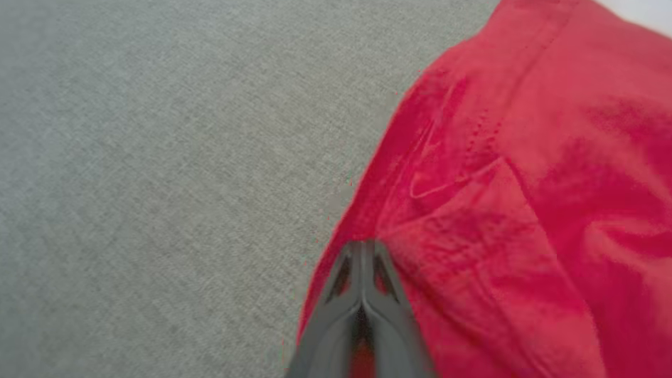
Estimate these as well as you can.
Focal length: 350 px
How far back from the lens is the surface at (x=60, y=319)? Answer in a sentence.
Along the camera's viewing axis, the surface at (x=60, y=319) is 12.6 cm out.

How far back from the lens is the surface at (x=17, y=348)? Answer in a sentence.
Along the camera's viewing axis, the surface at (x=17, y=348) is 12.5 cm out.

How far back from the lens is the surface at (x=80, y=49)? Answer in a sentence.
Along the camera's viewing axis, the surface at (x=80, y=49) is 20.5 cm out.

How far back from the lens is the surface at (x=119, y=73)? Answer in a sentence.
Along the camera's viewing axis, the surface at (x=119, y=73) is 18.8 cm out.

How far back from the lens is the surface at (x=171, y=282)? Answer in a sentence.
Along the camera's viewing axis, the surface at (x=171, y=282) is 12.5 cm out.

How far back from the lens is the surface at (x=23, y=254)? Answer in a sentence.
Along the camera's viewing axis, the surface at (x=23, y=254) is 14.3 cm out.

